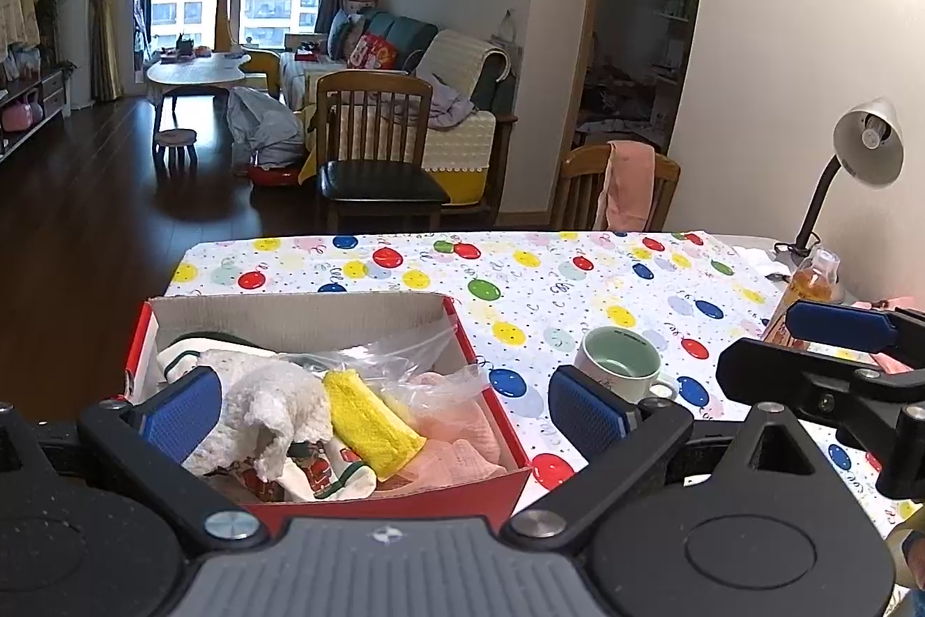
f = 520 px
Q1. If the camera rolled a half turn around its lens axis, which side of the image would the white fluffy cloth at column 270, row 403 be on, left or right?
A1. right

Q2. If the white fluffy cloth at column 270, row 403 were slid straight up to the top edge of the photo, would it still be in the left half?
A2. yes

